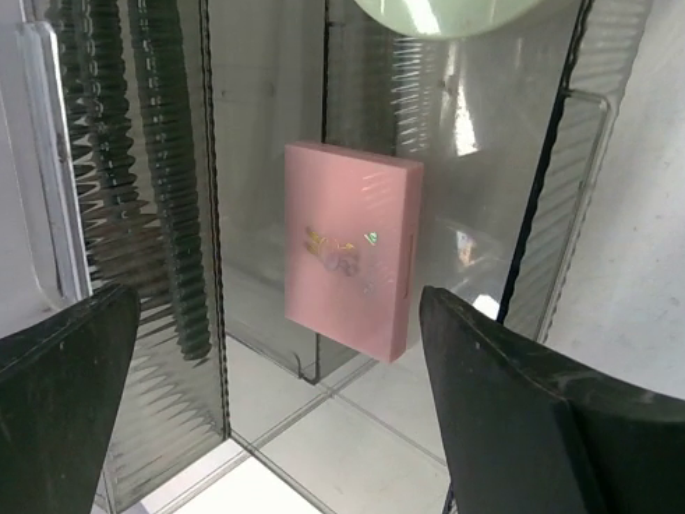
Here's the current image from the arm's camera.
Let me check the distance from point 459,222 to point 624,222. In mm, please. 65
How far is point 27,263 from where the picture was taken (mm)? 306
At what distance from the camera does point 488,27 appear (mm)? 127
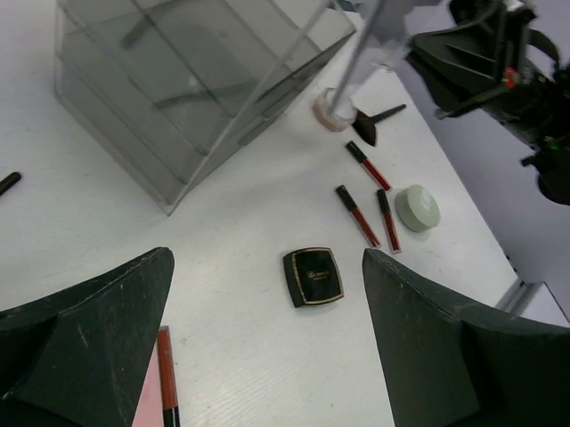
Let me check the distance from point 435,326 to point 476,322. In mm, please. 11
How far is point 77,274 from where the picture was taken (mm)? 294
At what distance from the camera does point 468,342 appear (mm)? 66
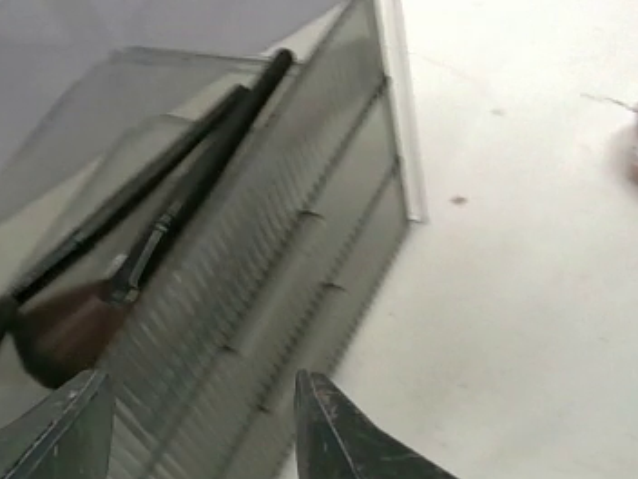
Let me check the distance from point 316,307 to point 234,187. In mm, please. 94
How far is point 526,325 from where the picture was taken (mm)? 363
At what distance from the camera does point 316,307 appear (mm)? 322
